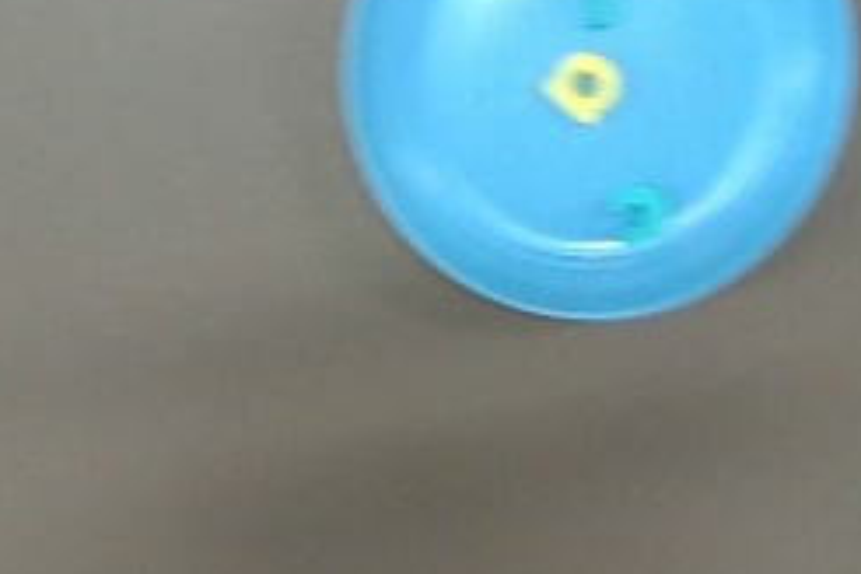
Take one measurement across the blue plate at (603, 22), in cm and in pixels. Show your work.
Real size ~ 19.8 cm
Edge pixels: (344, 64), (855, 64)
Size in pixels = 855 - 344 = 511 px
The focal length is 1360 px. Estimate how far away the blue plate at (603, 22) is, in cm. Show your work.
Distance from the camera = focal length * real size / size in pixels = 1360 * 19.8 / 511 = 52.7 cm
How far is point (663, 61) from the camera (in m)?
0.543
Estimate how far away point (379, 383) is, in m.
0.579
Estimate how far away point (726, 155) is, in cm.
54.9
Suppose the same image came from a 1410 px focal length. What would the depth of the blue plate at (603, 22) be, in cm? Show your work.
Distance from the camera = focal length * real size / size in pixels = 1410 * 19.8 / 511 = 54.6 cm
